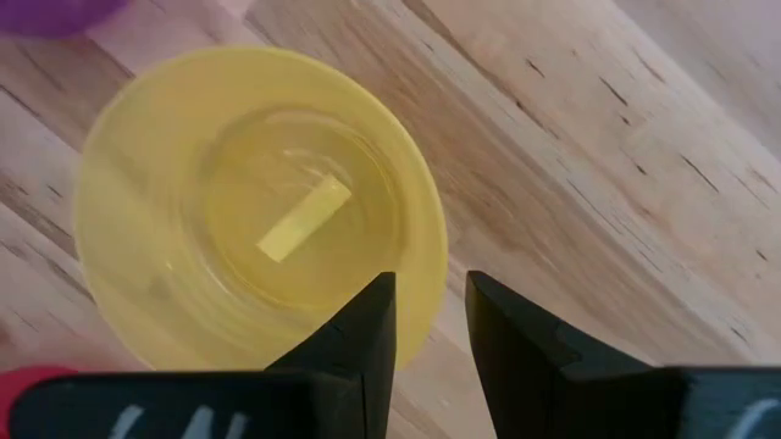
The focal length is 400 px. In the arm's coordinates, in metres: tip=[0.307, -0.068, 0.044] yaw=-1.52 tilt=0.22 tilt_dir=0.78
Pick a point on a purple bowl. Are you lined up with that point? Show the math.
Purple bowl: at (46, 18)
Spot straight below the gripper: (442, 240)
Gap right in the picture ≈ -0.150 m
Gap up in the picture ≈ 0.085 m
Picture right, in the arm's axes = (cos(yaw), sin(yaw)) = (cos(-1.52), sin(-1.52)) = (0.051, -0.999)
Picture up, in the arm's axes = (-sin(yaw), cos(yaw)) = (0.999, 0.051)
Move = gap right · picture right + gap up · picture up = -0.150 · (0.051, -0.999) + 0.085 · (0.999, 0.051) = (0.077, 0.154) m
New position = tip + move = (0.307, -0.068) + (0.077, 0.154) = (0.384, 0.086) m
Distance to move = √(0.077² + 0.154²) = 0.172 m
Lined up (within 0.02 m)? 0.172 ≥ 0.02, so no
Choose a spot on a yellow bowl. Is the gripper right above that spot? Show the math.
Yellow bowl: at (256, 195)
Spot straight below the gripper: (442, 240)
Gap right in the picture ≈ -0.077 m
Gap up in the picture ≈ 0.017 m
Picture right, in the arm's axes = (cos(yaw), sin(yaw)) = (cos(-1.52), sin(-1.52)) = (0.051, -0.999)
Picture up, in the arm's axes = (-sin(yaw), cos(yaw)) = (0.999, 0.051)
Move = gap right · picture right + gap up · picture up = -0.077 · (0.051, -0.999) + 0.017 · (0.999, 0.051) = (0.013, 0.078) m
New position = tip + move = (0.307, -0.068) + (0.013, 0.078) = (0.320, 0.010) m
Distance to move = √(0.013² + 0.078²) = 0.079 m
Lined up (within 0.02 m)? 0.079 ≥ 0.02, so no
